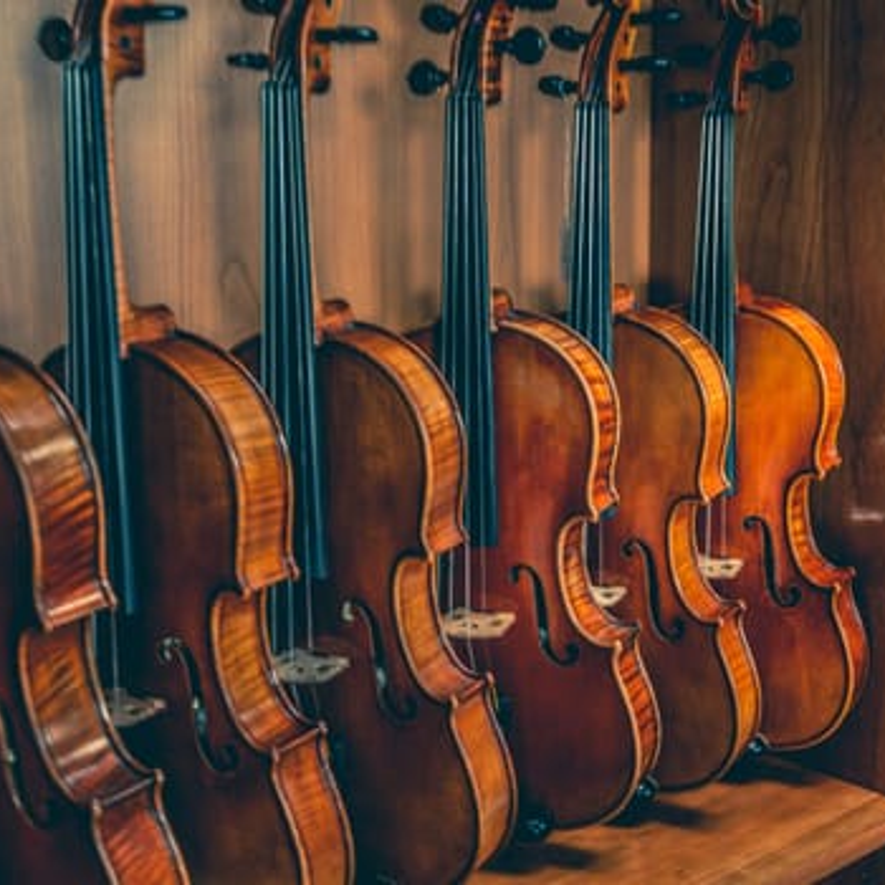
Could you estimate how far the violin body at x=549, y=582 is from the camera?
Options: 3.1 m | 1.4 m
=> 1.4 m
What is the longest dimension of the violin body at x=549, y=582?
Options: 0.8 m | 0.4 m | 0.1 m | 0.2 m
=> 0.4 m
